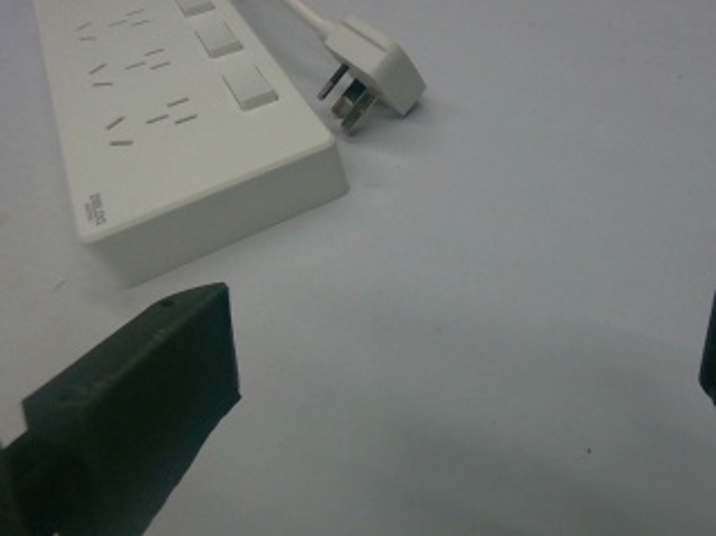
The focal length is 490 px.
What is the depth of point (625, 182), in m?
0.18
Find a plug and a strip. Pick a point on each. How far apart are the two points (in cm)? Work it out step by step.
Plug: pixel (375, 75), depth: about 18.6 cm
Strip: pixel (173, 124), depth: about 17.7 cm
Offset in the image plane: about 7.6 cm
Depth offset = 18.6 - 17.7 = 0.9 cm
Straight-line distance = sqrt(offset in the image plane^2 + depth offset^2) = sqrt(7.6^2 + 0.9^2) = 7.7 cm
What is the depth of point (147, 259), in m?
0.16
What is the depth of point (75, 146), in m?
0.17
